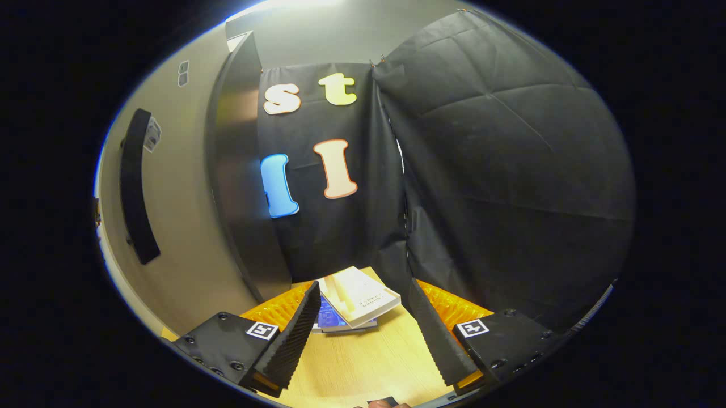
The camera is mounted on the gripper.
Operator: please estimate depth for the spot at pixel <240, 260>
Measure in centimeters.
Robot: I'd estimate 25.5 centimeters.
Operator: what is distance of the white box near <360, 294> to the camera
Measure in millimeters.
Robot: About 446 millimeters from the camera.
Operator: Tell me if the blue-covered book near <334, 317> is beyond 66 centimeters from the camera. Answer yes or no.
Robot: no
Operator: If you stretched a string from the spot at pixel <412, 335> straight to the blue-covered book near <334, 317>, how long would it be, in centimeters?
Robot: Around 22.2 centimeters.
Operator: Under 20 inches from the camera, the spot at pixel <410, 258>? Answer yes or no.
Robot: no
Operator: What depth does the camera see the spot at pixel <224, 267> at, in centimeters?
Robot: Roughly 21.8 centimeters.
